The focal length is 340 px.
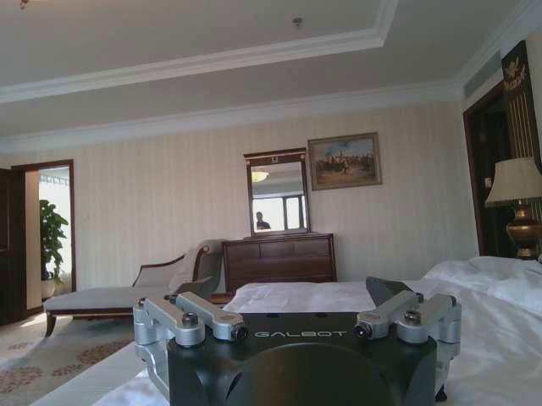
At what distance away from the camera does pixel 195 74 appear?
10.145ft

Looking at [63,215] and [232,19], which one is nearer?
[232,19]

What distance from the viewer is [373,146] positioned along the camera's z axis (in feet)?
12.280

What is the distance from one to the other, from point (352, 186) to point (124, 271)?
2.912m

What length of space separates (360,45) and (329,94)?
0.927 meters

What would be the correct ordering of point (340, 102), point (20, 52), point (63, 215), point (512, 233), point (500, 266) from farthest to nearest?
point (63, 215), point (340, 102), point (20, 52), point (512, 233), point (500, 266)

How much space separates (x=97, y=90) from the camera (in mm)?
3268

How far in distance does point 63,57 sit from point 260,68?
5.614ft

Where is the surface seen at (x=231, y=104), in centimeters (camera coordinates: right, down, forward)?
(-46.8, -120.0, 387.2)

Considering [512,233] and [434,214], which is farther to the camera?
[434,214]

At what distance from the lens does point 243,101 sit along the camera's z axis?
381.5 centimetres

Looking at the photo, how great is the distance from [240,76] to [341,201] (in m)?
1.715

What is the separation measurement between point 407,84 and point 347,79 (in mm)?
755

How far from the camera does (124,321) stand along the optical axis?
12.407 feet

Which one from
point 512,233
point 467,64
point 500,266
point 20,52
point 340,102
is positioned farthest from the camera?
point 340,102

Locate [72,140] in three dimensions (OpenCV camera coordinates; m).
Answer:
(-2.581, -0.866, 4.289)

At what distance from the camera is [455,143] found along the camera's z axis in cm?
362.7

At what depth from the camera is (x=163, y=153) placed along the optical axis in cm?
410.5

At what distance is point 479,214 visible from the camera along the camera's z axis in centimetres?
341.7

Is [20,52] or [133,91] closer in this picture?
[20,52]

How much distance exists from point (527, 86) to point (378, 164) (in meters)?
1.501

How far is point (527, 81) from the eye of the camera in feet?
8.150

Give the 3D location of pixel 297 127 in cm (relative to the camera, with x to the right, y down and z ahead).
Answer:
(30.0, -93.8, 389.1)
